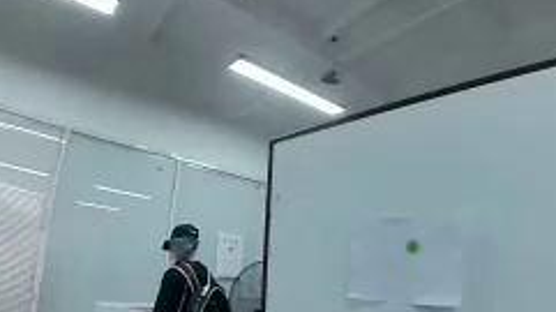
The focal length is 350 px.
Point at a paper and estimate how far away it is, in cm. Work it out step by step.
Pixel: (402, 260)
Edge pixels: (403, 218), (403, 303)
Size in the image = 303 - 218 = 85 px
True size ≈ 21.6 cm
Depth = focal length × true size / size in the image = 350 × 21.6 / 85 = 88.9 cm
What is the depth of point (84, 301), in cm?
275.0
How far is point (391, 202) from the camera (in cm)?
92.1
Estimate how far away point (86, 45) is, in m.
3.17
